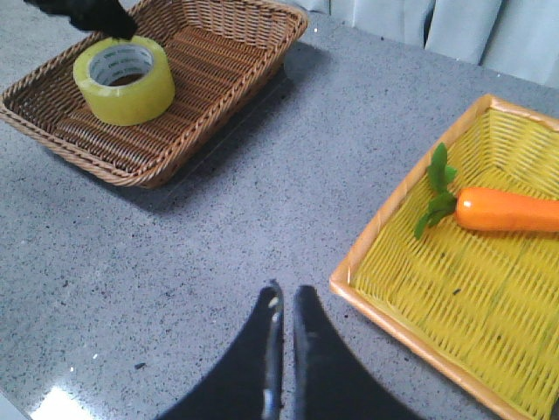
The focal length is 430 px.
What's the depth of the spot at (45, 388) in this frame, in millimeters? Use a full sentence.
The distance from the camera to the spot at (45, 388) is 362 mm.
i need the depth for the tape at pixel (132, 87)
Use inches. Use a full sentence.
Measured from the camera, the tape at pixel (132, 87) is 19.5 in away.
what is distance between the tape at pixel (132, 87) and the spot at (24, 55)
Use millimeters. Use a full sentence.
The spot at (24, 55) lies at a distance from the tape at pixel (132, 87) of about 288 mm.
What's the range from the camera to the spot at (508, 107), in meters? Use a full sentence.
From the viewpoint of this photo, the spot at (508, 107) is 0.445 m away.
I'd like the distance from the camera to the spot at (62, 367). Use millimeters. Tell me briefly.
The depth of the spot at (62, 367) is 371 mm.
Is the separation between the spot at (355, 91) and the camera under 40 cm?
no
